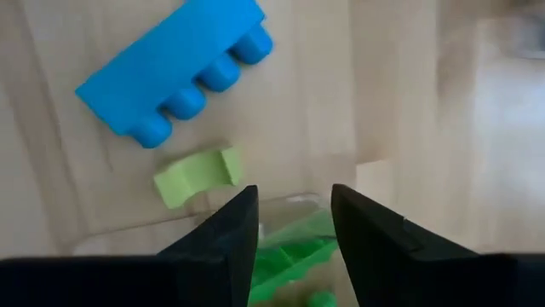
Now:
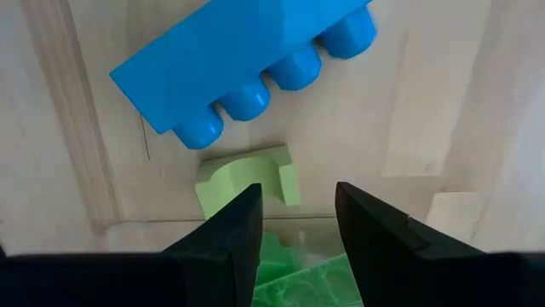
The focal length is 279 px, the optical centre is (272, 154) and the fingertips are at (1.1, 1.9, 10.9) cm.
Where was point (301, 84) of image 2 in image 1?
[226, 85]
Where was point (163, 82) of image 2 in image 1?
[119, 90]
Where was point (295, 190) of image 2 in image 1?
[241, 174]
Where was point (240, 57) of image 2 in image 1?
[176, 67]
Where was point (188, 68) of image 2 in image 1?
[138, 78]
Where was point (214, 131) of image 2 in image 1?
[164, 130]
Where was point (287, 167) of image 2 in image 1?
[231, 156]
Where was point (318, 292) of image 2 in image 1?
[275, 262]
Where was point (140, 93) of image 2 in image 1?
[102, 101]
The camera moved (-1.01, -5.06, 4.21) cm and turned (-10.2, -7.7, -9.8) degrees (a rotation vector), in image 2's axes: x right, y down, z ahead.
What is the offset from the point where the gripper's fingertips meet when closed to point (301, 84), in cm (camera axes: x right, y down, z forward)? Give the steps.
Match in image 1: (226, 85)
Lens distortion: small
Corrected for the turn = (226, 85) rotated by (10.2, 7.7, 9.8) degrees = (280, 26)
Disparity in y = 26 − 84 = -58 px
Pixels from centre = 26 − 154 = -128 px
Depth = (focal length × move down − pixels from centre × move ahead) ÷ disparity = (279 × (-5.06) − (-128) × 4.21) ÷ (-58) = (-1411.74 − (-538.88)) ÷ (-58) = -872.86 ÷ (-58) = 15.0 cm
Right of the camera = (x − centre x) × depth ÷ focal length = (301 − 272) × 15.0 ÷ 279 = 1.6 cm
Down from the camera = (y − centre y) × depth ÷ focal length = (84 − 154) × 15.0 ÷ 279 = -3.8 cm
From the fingertips = (right, down, depth) − fingertips = (1.6, -3.8, 15.0) − (1.1, 1.9, 10.9) = (0.5, -5.7, 4.1) cm
Between the fingers? no
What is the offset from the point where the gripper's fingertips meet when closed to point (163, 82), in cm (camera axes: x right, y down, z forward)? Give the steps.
Match in image 1: (119, 90)
Lens distortion: small
Corrected for the turn = (119, 90) rotated by (10.2, 7.7, 9.8) degrees = (174, 18)
Disparity in y = 18 − 82 = -64 px
Pixels from centre = 18 − 154 = -136 px
Depth = (focal length × move down − pixels from centre × move ahead) ÷ disparity = (279 × (-5.06) − (-136) × 4.21) ÷ (-64) = (-1411.74 − (-572.56)) ÷ (-64) = -839.18 ÷ (-64) = 13.1 cm
Right of the camera = (x − centre x) × depth ÷ focal length = (163 − 272) × 13.1 ÷ 279 = -5.1 cm
Down from the camera = (y − centre y) × depth ÷ focal length = (82 − 154) × 13.1 ÷ 279 = -3.4 cm
From the fingertips = (right, down, depth) − fingertips = (-5.1, -3.4, 13.1) − (1.1, 1.9, 10.9) = (-6.2, -5.3, 2.2) cm
Between the fingers? no
